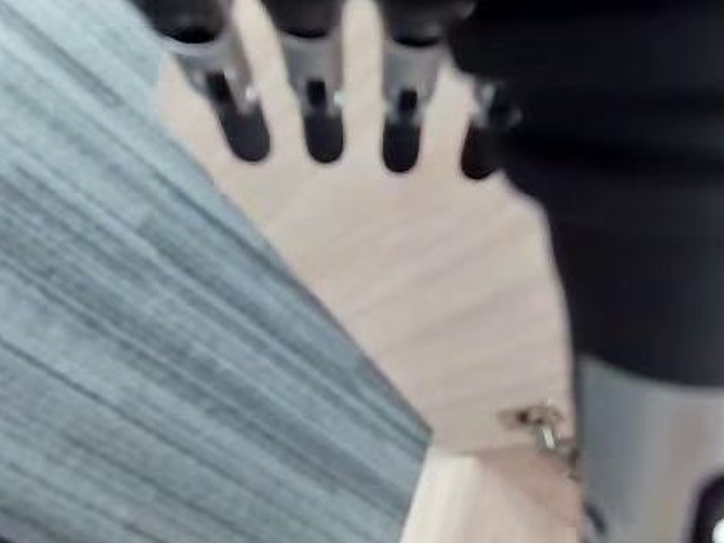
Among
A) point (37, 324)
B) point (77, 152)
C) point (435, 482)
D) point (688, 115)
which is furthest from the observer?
point (435, 482)

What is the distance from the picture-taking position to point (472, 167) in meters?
0.128

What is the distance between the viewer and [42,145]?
437 millimetres

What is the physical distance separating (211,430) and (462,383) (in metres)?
0.209

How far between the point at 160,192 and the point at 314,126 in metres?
0.354

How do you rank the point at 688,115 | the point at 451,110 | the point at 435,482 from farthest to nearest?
1. the point at 435,482
2. the point at 451,110
3. the point at 688,115

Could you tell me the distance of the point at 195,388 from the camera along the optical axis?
436 millimetres

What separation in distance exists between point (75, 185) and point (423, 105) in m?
0.389

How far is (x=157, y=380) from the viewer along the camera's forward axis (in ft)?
1.383

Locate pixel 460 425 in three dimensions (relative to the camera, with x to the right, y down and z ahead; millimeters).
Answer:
(91, 140, 473)

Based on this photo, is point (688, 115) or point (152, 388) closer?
point (688, 115)

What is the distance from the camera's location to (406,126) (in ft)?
0.467

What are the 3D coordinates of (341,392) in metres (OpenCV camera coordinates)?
(-0.019, 0.117, 0.513)

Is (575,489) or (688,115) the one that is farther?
(575,489)

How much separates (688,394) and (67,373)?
0.424m

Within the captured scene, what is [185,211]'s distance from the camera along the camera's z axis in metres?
0.485

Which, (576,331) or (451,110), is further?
(451,110)

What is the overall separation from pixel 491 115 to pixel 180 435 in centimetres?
39.0

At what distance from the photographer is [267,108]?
0.373m

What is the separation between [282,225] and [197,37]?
1.072 ft

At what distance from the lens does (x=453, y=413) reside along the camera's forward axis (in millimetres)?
468

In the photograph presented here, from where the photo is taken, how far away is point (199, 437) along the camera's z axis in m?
0.425

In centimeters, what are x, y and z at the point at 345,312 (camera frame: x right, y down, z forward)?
(-1.4, 3.4, 46.1)
